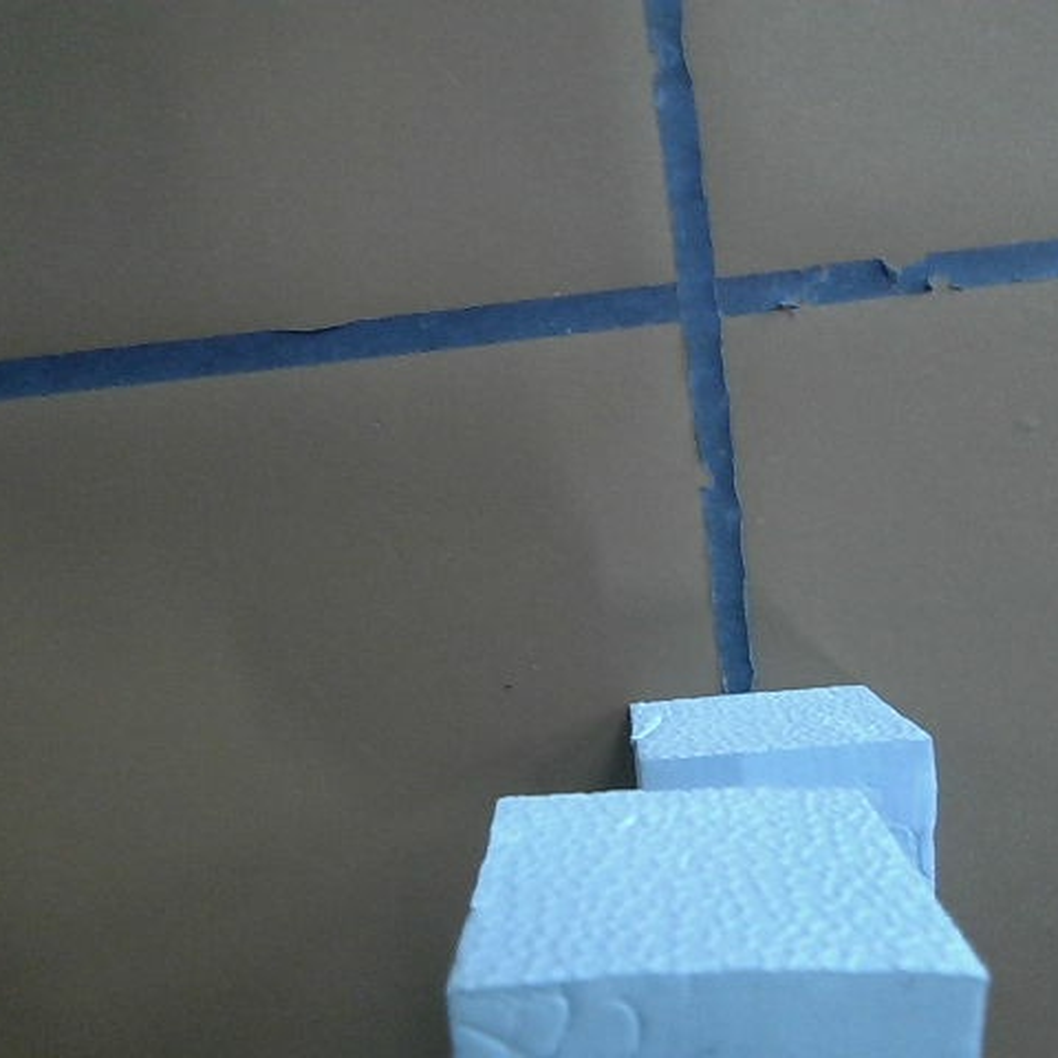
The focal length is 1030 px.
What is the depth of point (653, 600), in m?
0.26
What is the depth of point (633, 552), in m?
0.26
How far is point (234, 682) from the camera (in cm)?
25.9
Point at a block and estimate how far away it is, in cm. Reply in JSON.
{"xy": [739, 924], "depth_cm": 12.9}
